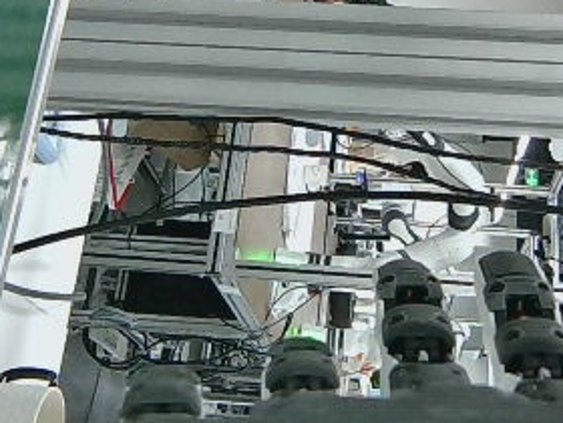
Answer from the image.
How much distance separates the camera from pixel (x=314, y=51)? Tell me briefly.

About 19.5 inches.

At what distance from the camera does pixel (x=165, y=401) appear? Tell me briefly.

Estimated at 9.3 inches.

what is distance of pixel (x=155, y=73) to the camera
Tell me briefly.

Approximately 19.9 inches.

Which has the lower depth value, pixel (x=501, y=274) or pixel (x=513, y=117)? Tell me briefly.

Pixel (x=501, y=274) is closer.

depth from camera for pixel (x=427, y=343)
Tell me briefly.

I'd estimate 10.0 inches.

